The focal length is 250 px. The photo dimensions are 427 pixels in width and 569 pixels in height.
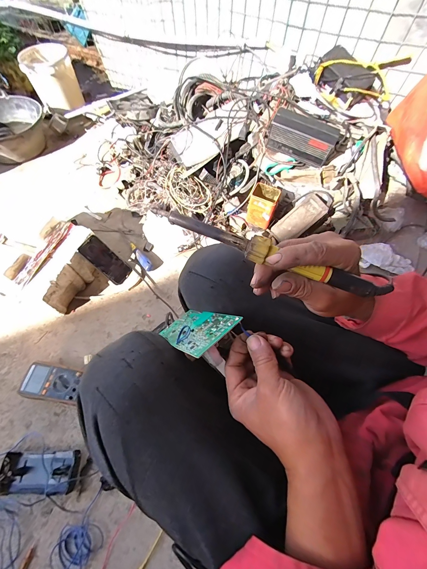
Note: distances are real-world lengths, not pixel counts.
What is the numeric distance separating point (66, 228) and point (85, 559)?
805 mm

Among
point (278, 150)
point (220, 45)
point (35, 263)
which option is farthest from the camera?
point (220, 45)

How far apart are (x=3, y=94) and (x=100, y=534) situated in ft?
5.72

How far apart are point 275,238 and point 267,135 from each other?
1.090ft

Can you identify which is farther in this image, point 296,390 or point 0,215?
point 0,215

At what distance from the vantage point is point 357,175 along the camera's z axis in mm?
795

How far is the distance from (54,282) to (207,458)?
26.54 inches

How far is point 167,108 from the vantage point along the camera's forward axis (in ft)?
3.42

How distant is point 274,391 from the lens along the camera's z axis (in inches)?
9.18

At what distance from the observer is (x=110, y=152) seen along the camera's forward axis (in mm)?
1143

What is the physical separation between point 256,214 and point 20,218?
93.4cm

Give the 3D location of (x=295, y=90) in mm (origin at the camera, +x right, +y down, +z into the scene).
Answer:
(257, -609, 796)

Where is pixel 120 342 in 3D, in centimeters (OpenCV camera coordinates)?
(-10.2, 6.4, 28.0)

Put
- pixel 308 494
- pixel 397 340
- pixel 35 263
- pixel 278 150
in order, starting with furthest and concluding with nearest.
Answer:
pixel 278 150
pixel 35 263
pixel 397 340
pixel 308 494

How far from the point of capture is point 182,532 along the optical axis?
0.25 m

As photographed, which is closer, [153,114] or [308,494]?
[308,494]

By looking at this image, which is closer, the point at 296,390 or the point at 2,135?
the point at 296,390

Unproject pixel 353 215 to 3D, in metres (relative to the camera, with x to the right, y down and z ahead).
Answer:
(0.455, -0.225, 0.827)

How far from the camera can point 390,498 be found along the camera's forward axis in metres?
0.26

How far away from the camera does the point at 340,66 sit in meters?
0.74

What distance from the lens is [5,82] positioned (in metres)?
1.40

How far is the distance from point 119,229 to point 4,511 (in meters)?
0.84

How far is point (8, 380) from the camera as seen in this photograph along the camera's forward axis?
2.320 ft
